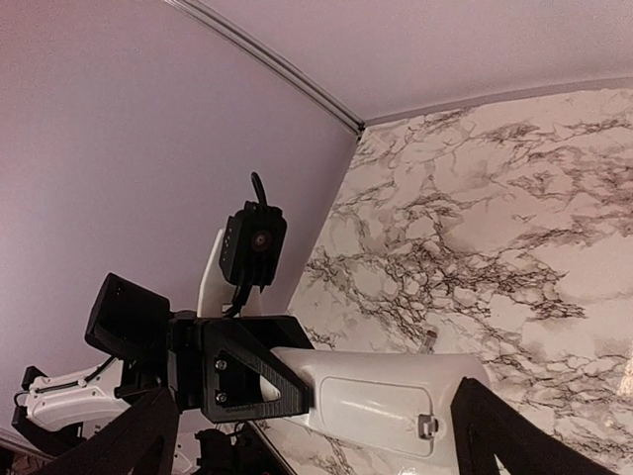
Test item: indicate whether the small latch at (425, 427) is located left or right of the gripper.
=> Right, I think.
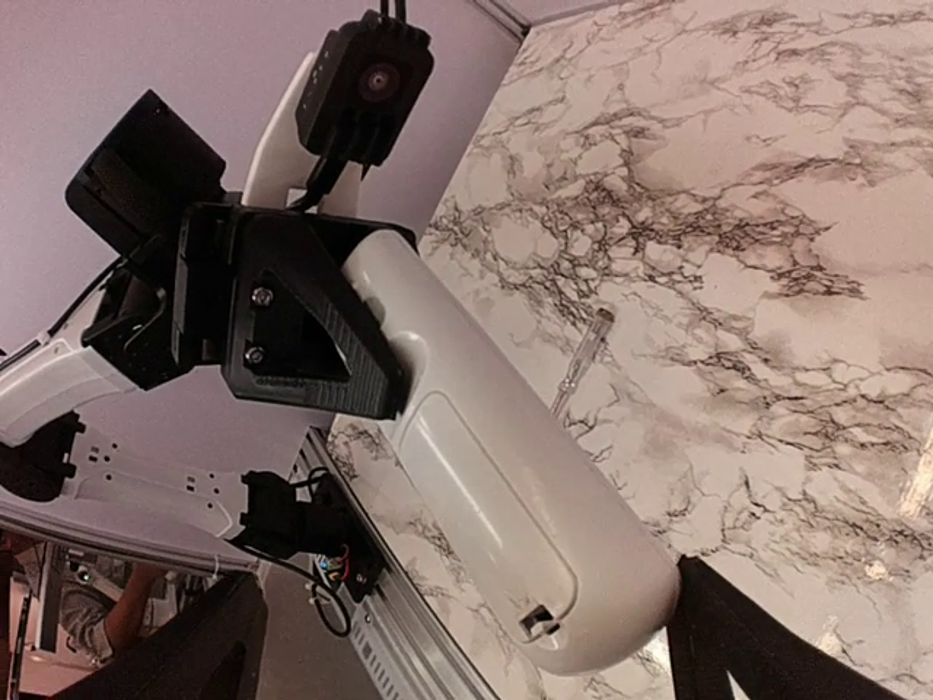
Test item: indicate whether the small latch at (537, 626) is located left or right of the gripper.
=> Right, I think.
